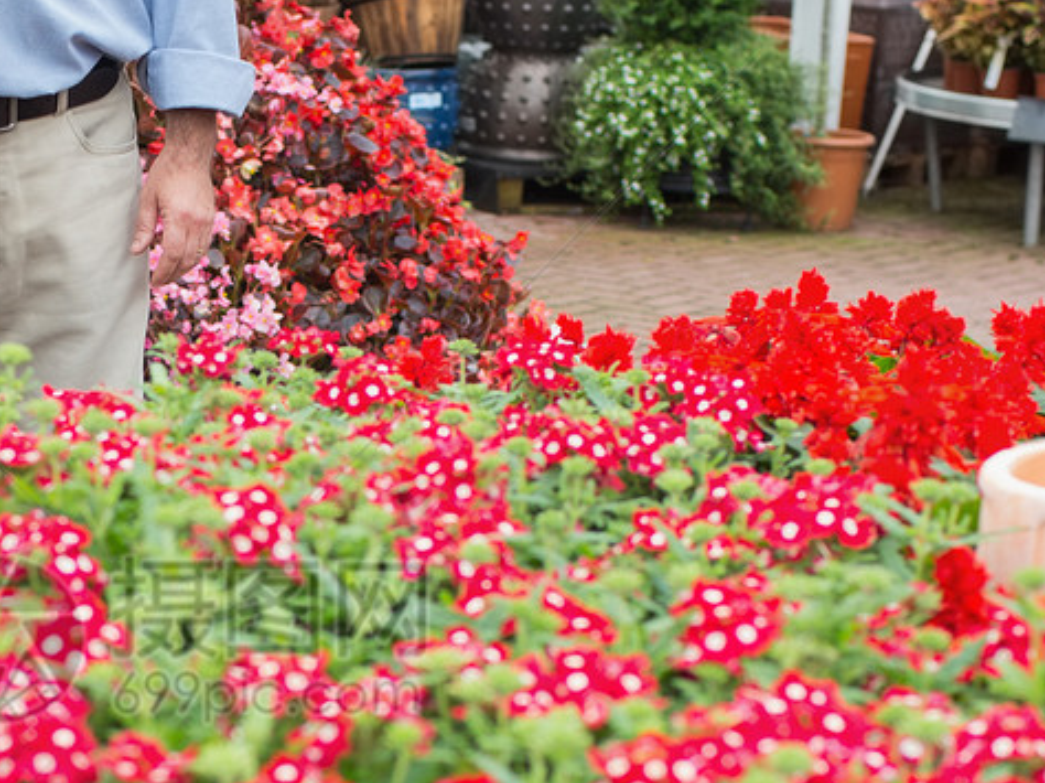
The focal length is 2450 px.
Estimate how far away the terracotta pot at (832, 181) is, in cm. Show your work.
Edge pixels: (843, 127), (824, 233)
Actual size: about 39.1 cm
Size in pixels = sqrt((843 - 824)^2 + (233 - 127)^2) = 108 px
Depth = focal length * actual size / size in pixels = 2450 * 39.1 / 108 = 887.0 cm
